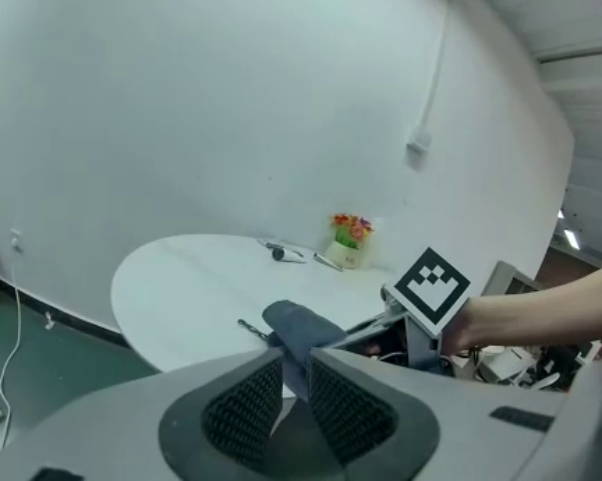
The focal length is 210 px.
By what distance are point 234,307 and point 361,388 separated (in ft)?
1.05

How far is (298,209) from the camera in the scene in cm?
79.0

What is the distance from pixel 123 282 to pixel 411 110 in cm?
108.6

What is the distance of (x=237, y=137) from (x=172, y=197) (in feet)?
1.05

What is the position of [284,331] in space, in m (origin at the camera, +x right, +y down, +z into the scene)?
(-0.020, 0.117, 0.257)

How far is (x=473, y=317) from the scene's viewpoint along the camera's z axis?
0.545ft

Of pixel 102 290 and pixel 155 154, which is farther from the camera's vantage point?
pixel 102 290

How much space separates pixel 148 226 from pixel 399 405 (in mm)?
894

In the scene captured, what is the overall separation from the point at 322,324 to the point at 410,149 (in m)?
0.85

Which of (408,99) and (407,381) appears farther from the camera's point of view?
(408,99)

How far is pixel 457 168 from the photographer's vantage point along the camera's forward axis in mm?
868

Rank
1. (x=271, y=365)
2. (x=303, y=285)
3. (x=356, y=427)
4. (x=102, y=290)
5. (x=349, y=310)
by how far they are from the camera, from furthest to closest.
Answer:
(x=102, y=290) → (x=303, y=285) → (x=349, y=310) → (x=271, y=365) → (x=356, y=427)

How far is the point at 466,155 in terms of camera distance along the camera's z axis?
2.813 ft

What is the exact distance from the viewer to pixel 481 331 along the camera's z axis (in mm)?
162

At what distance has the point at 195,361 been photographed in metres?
0.22

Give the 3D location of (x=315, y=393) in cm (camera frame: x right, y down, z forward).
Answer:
(0.8, 8.1, 9.5)

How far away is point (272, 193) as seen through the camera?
0.75 meters

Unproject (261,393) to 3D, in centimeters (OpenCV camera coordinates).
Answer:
(-1.8, 7.0, 8.2)

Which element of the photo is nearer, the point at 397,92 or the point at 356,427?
the point at 356,427

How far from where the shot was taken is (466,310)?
0.17 m

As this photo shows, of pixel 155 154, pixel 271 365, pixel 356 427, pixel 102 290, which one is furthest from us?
pixel 102 290

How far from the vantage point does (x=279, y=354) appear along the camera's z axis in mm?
98

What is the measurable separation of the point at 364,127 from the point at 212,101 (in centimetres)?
56.3
